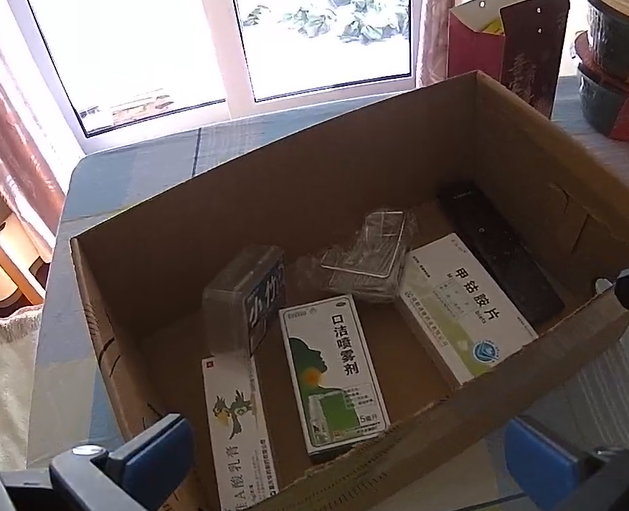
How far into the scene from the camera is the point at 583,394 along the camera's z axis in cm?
35.2

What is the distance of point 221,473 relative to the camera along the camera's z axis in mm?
321

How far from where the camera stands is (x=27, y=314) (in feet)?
2.66

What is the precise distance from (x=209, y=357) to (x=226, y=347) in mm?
52

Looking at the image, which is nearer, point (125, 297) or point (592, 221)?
point (592, 221)

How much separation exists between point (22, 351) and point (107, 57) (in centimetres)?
121.4

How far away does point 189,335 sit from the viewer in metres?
0.42

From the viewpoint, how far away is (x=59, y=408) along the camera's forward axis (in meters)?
0.39

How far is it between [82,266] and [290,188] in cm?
16.3

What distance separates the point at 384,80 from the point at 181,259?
1.64 meters

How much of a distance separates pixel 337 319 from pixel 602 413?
0.692 feet

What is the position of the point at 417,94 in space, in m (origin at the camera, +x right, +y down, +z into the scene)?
(0.077, -0.124, 0.393)

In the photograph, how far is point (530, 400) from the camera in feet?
1.10

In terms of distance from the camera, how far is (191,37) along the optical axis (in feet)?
5.40

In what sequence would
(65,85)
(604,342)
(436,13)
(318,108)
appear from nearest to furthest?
(604,342) → (318,108) → (436,13) → (65,85)

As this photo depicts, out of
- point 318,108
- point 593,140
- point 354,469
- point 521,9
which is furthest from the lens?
point 318,108

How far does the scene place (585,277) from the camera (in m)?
0.37

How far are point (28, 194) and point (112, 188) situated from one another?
3.489 feet

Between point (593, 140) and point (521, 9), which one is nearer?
point (521, 9)

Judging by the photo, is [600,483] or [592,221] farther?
[592,221]

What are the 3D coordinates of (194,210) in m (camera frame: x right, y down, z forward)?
(-0.083, -0.032, 0.365)

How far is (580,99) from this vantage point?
53.6 cm

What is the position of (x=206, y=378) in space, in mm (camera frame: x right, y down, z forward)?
(-77, 86, 367)
